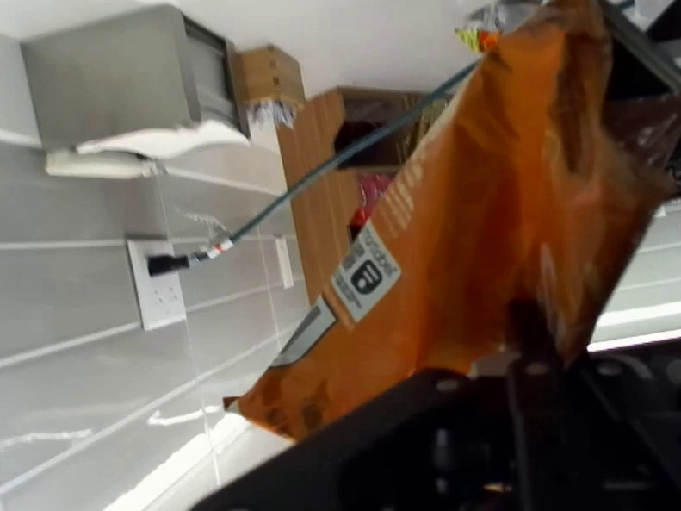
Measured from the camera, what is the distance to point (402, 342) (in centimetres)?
15.7

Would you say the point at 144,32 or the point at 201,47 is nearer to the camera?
the point at 144,32

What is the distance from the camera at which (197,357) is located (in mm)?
972

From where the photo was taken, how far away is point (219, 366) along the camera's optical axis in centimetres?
103.2

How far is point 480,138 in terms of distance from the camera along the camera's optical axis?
0.141m

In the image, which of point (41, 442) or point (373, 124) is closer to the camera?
point (41, 442)

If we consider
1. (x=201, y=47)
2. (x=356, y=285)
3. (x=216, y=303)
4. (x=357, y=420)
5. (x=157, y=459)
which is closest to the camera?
(x=357, y=420)

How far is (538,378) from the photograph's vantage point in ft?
0.387

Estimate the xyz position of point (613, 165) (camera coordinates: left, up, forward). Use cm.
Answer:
(-5.2, 1.7, 11.6)

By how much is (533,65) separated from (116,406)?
719mm

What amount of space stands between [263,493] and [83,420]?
66.7 cm

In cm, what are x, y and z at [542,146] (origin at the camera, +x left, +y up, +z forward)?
(-4.3, 2.3, 13.1)

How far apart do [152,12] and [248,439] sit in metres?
0.705

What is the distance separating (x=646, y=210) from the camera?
0.113m

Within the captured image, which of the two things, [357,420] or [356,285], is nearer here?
[357,420]

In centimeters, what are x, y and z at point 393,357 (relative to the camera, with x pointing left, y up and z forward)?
(-1.4, -2.6, 16.0)

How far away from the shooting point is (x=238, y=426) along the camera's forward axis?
1067 mm

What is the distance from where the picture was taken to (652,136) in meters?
0.122

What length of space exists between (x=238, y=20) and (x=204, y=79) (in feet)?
0.238

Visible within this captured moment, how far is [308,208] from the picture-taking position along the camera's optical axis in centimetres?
111.7

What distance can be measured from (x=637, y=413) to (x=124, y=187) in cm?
83.3

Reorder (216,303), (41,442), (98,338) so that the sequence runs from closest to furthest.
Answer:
1. (41,442)
2. (98,338)
3. (216,303)

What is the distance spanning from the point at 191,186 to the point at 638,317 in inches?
52.77
